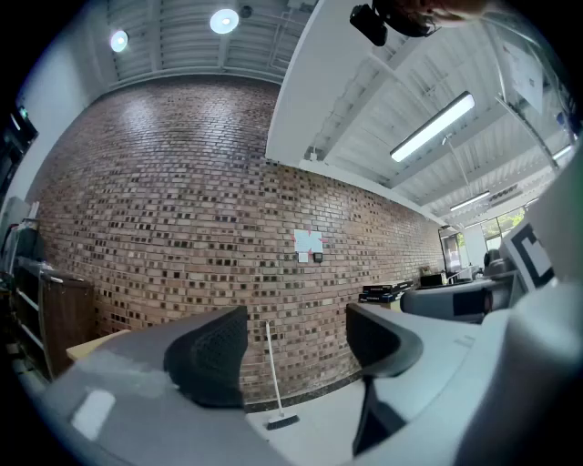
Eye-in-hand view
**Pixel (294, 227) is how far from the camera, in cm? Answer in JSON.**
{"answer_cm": 129.3}

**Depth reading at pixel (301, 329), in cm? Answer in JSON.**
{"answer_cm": 103.9}

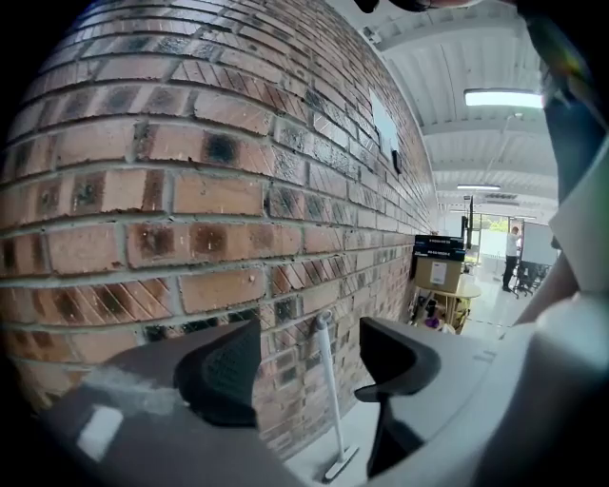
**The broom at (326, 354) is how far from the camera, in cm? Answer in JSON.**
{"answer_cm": 27.2}

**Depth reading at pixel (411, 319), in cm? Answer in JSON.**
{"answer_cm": 144.0}

